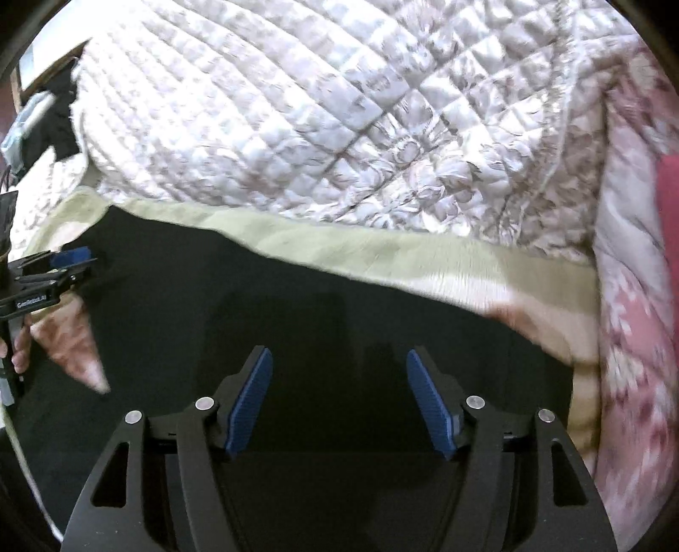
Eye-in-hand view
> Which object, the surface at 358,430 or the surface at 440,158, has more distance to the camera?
the surface at 440,158
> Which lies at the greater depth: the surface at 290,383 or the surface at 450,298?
the surface at 450,298
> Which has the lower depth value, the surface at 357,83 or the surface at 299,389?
the surface at 299,389
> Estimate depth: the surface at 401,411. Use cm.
12.8 cm
